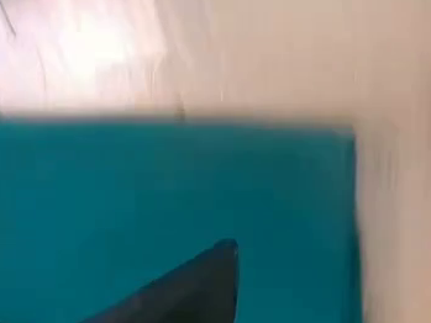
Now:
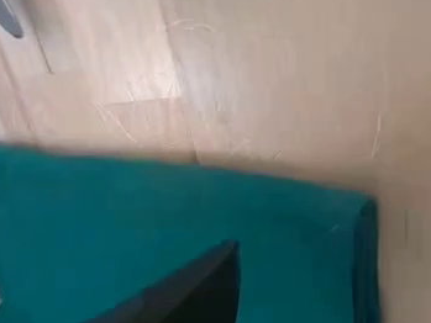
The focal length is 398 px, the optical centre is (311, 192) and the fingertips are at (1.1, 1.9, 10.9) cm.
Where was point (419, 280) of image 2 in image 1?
[394, 204]
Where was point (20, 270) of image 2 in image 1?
out of view
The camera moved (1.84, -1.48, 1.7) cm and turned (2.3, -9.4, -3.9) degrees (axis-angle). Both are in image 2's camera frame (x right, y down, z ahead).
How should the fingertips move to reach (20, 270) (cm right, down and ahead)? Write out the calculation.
In image 1: out of view, so can't triangulate
Depth ≈ 21.2 cm
Right of the camera ≈ -15.7 cm
Down from the camera ≈ 4.2 cm
Offset = (right, down, depth) - fingertips = (-15.7, 4.2, 21.2) - (1.1, 1.9, 10.9) = (-16.8, 2.3, 10.3) cm
Between the fingers? no
